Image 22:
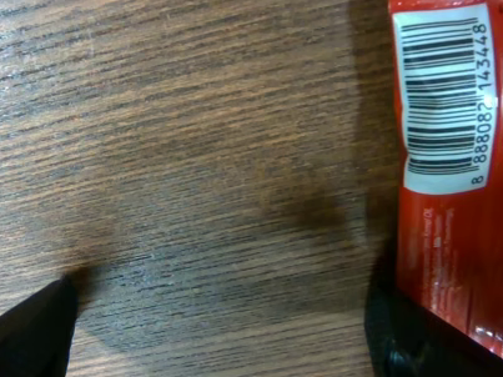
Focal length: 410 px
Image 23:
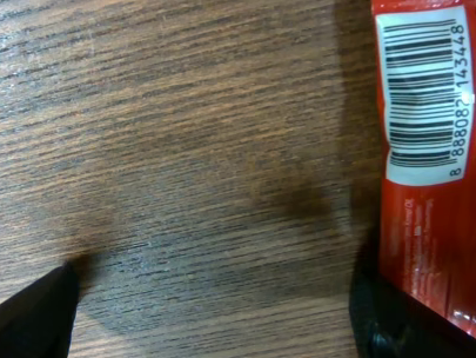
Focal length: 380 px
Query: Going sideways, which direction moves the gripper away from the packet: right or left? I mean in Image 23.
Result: left
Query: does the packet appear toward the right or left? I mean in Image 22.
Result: right
